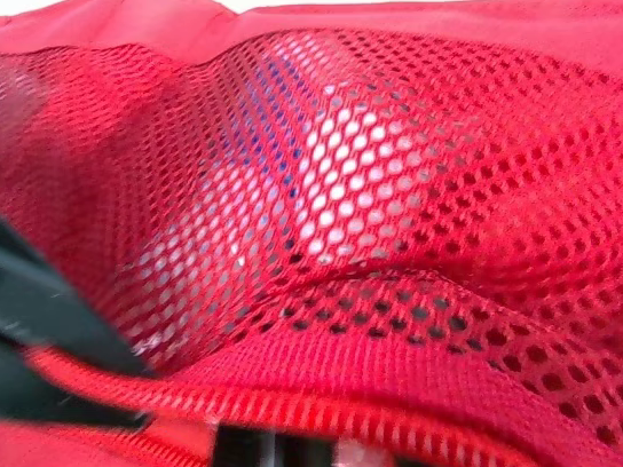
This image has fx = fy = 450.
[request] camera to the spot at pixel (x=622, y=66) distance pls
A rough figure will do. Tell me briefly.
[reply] 10 centimeters.
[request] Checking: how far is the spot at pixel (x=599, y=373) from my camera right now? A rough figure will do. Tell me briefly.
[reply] The camera is 7 centimeters from the spot at pixel (x=599, y=373).
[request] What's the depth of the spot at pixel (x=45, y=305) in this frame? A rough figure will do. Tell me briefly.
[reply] Its depth is about 7 centimeters.
